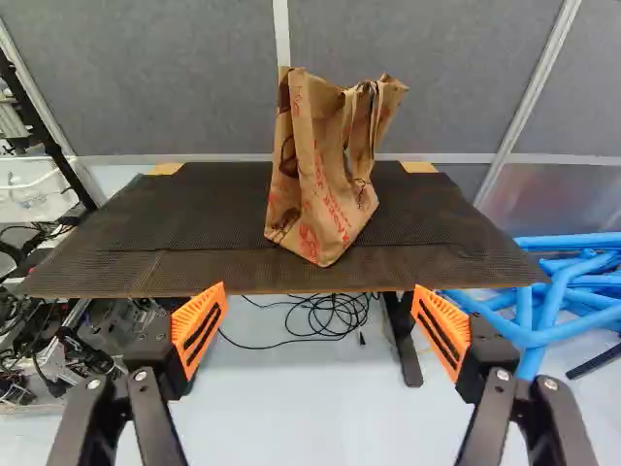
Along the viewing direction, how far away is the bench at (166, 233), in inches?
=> Looks like 22.8 in.
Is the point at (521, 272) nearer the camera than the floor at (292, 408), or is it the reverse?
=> The point at (521, 272), it seems.
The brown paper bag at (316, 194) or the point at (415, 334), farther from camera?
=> Probably the point at (415, 334).
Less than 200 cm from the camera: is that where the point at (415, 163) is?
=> yes
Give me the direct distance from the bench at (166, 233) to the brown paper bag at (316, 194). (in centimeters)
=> About 42.4 cm.
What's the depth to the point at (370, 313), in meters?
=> Close to 1.156 m.
